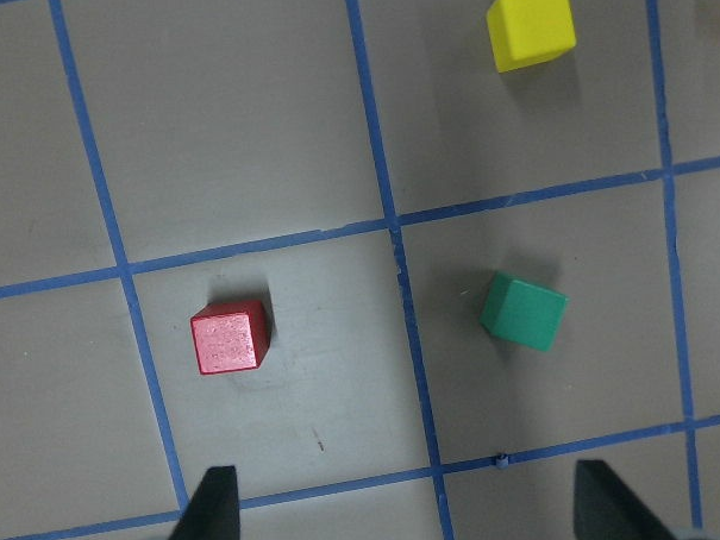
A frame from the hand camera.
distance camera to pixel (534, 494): 42.3 cm
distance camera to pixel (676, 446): 41.6 cm
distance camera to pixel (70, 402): 38.9 cm
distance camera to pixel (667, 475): 42.0 cm
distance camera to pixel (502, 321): 37.4 cm
